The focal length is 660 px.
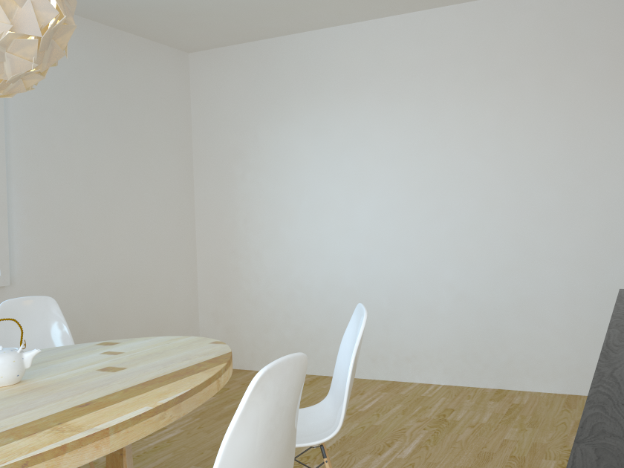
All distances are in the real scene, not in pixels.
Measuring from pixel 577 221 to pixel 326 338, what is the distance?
2050mm

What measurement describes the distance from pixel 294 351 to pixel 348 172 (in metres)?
1.49

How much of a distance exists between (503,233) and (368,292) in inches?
43.3

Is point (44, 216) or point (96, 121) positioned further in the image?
point (96, 121)

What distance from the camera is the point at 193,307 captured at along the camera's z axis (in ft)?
18.5

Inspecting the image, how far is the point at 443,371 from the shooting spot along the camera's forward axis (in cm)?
473

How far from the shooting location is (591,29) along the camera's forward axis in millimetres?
4195

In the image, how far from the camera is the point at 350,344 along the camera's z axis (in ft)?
8.24

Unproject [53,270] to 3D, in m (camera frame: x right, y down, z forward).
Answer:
(-1.68, 0.24, 4.33)

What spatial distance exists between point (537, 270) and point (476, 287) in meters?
0.43

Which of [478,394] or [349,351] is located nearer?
[349,351]

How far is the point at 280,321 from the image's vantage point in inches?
210

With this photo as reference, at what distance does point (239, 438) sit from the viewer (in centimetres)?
145

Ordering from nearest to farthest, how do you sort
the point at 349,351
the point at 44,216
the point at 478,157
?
the point at 349,351
the point at 44,216
the point at 478,157

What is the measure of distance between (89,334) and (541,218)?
3.18 m

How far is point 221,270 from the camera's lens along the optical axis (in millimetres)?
5576

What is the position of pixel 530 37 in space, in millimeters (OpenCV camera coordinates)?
(1470, -1324, 4370)

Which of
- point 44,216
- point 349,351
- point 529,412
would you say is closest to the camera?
point 349,351

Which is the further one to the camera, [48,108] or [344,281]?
[344,281]

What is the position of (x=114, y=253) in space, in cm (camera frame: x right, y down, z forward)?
(-144, 14, 481)

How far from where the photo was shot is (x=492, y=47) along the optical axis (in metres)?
4.48

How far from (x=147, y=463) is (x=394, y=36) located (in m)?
3.31

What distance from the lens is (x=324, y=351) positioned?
5.16 m
